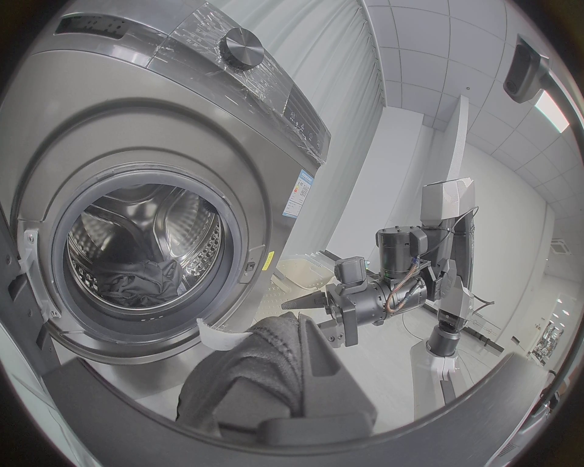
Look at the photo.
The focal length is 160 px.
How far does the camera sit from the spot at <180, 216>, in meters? 0.444 m
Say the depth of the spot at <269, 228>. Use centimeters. 34.6 cm
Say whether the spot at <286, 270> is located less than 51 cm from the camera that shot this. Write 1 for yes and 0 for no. 0
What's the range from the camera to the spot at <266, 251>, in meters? 0.372 m
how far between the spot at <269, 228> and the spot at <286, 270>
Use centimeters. 61.2 cm
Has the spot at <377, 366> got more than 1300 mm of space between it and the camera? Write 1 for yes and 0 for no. 0
